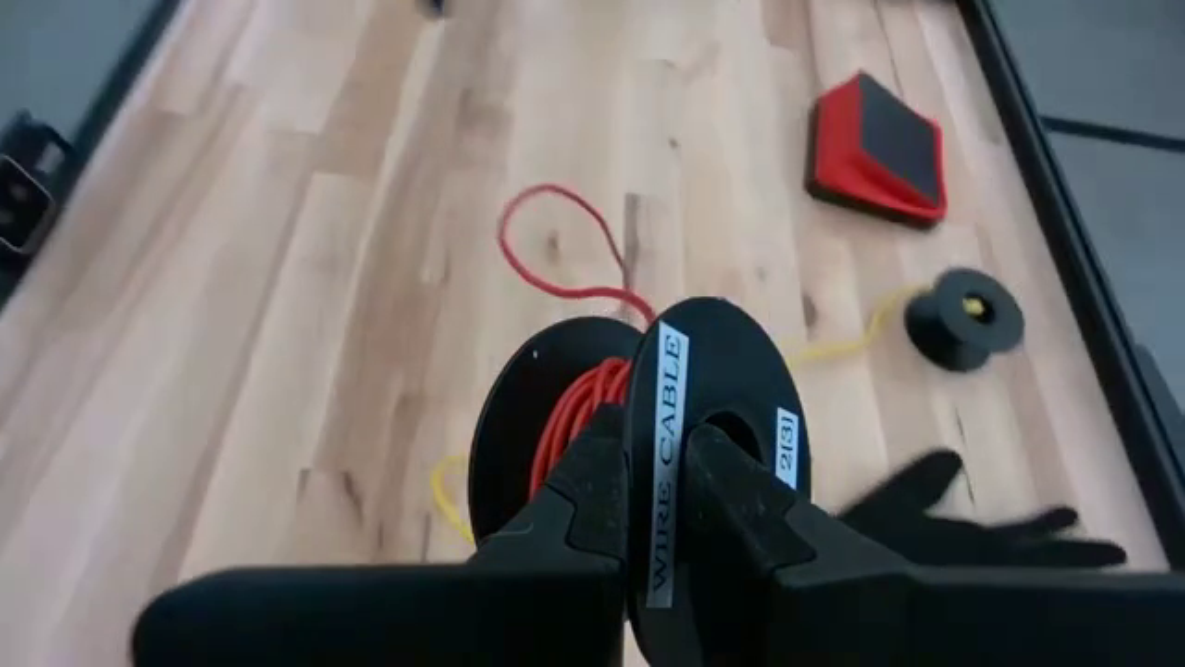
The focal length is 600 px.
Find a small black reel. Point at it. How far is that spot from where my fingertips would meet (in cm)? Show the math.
Where the fingertips would meet: at (653, 438), depth ≈ 10.9 cm
Small black reel: at (965, 317), depth ≈ 40.5 cm
Forward = object depth - fingertip depth = 40.5 - 10.9 = 29.6 cm
Right of the fingertips ≈ 24.1 cm
Down from the fingertips ≈ -3.1 cm
Straight-line distance = sqrt(forward^2 + right^2 + down^2) = sqrt(29.6^2 + 24.1^2 + (-3.1)^2) = 38.3 cm
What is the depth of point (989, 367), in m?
0.43
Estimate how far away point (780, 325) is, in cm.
42.0
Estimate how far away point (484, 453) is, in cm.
13.3
